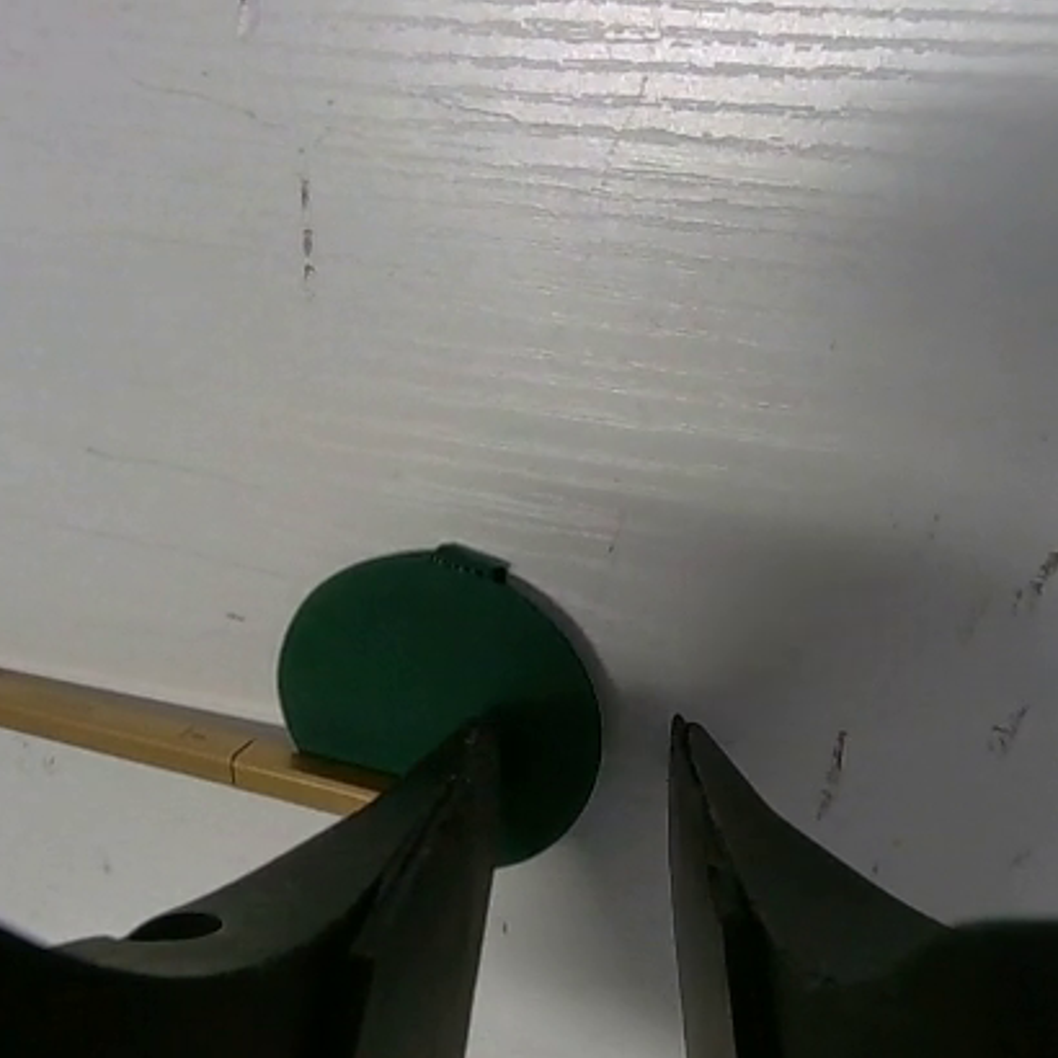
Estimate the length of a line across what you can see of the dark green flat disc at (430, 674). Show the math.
Actual size ~ 5.2 cm
Edges: (299, 604), (597, 765)
Apparent size = sqrt((597 - 299)**2 + (765 - 604)**2) = 339 px
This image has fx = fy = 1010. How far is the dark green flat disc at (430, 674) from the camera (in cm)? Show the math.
Distance = focal length * actual size / apparent size = 1010 * 5.2 / 339 = 15.5 cm
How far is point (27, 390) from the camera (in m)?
0.157
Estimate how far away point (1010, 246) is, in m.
0.115
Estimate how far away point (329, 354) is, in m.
0.142
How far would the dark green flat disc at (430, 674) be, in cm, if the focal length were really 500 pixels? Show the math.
Distance = focal length * actual size / apparent size = 500 * 5.2 / 339 = 7.7 cm
